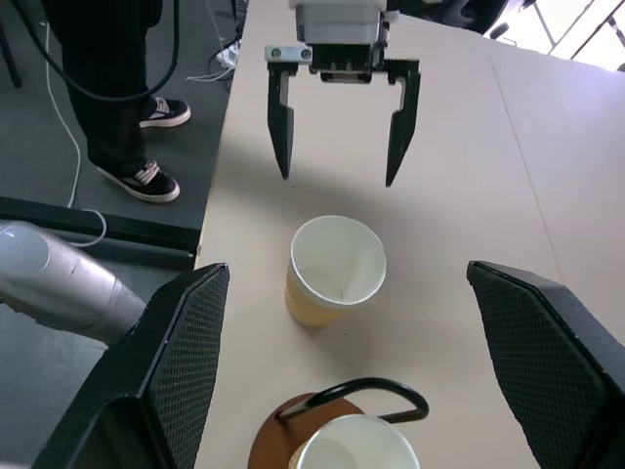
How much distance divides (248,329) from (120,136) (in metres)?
0.939

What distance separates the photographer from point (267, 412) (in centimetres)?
29.2

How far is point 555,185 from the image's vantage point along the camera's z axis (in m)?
0.502

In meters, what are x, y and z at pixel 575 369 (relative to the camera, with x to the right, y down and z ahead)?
(0.044, 0.022, 0.063)

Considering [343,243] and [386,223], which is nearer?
[343,243]

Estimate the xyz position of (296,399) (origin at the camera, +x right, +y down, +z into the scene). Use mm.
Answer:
(-9, 128, 299)

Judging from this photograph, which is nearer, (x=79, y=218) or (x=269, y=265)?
(x=269, y=265)

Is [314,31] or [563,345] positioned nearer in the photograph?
[563,345]

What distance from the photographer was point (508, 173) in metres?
0.493

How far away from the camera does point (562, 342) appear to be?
66mm

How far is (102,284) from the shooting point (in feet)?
1.556

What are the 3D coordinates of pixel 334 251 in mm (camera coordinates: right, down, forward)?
(21, 14, 315)

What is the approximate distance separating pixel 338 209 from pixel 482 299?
0.304 metres

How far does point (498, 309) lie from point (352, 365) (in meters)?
0.254

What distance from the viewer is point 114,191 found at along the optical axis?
1217 mm

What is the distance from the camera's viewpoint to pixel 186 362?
7.1 centimetres

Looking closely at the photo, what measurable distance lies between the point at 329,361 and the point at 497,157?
0.358 metres

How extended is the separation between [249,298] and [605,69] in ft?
2.565

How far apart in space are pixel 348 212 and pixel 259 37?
28.2 cm

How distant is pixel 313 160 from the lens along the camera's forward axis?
1.391ft

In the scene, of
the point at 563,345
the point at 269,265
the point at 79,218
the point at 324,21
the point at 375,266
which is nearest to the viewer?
the point at 563,345

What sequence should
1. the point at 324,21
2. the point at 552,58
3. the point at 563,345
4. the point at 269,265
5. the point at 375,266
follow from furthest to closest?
the point at 552,58 → the point at 269,265 → the point at 375,266 → the point at 324,21 → the point at 563,345

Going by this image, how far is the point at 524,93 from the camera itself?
59.6cm
